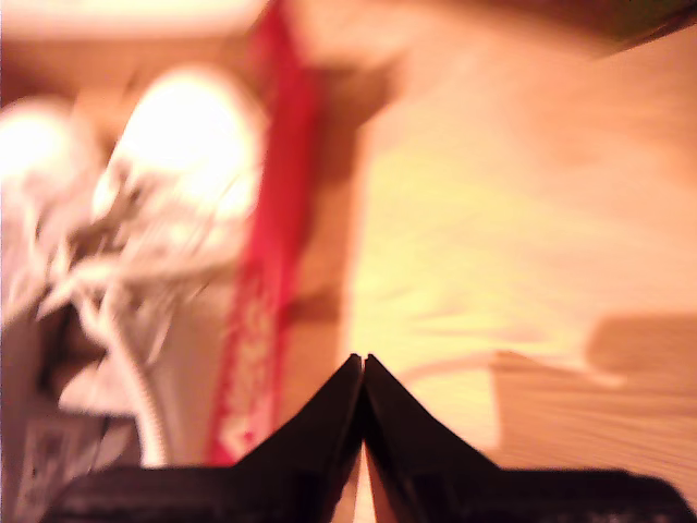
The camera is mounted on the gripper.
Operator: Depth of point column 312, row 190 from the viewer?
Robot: Around 28.7 centimeters.
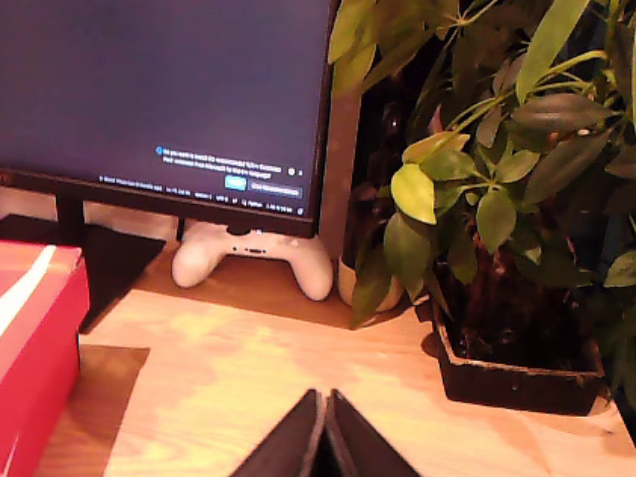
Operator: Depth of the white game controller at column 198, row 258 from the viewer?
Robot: Around 66.8 centimeters.
